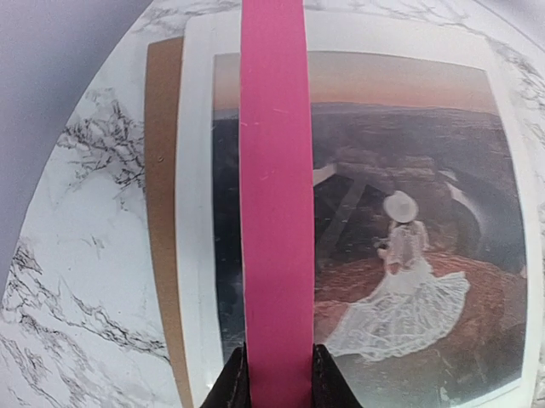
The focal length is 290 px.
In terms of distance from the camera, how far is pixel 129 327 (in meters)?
0.175

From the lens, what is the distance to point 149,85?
20.3cm

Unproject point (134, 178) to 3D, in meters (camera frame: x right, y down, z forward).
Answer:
(-0.104, -0.023, 0.192)

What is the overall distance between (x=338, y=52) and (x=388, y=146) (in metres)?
0.092

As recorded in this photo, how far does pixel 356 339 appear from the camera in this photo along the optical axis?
0.571 feet

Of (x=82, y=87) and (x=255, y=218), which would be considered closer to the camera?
(x=255, y=218)

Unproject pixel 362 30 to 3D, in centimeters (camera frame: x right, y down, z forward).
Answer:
(7.6, -16.2, 21.7)

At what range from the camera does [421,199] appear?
191mm

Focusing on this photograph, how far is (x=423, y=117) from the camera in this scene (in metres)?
0.203

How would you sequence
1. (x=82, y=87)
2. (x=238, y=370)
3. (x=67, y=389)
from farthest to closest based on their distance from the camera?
(x=82, y=87)
(x=67, y=389)
(x=238, y=370)

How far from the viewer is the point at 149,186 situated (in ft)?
0.624

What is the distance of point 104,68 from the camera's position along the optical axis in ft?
0.679

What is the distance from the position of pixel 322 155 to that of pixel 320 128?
0.021 meters

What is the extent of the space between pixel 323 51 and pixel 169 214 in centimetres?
17.6

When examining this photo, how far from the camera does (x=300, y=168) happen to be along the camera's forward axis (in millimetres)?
92

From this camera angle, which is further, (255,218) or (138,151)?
(138,151)

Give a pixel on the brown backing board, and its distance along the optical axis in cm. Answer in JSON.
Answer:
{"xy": [162, 212], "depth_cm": 18.7}

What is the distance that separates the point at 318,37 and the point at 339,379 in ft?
0.795
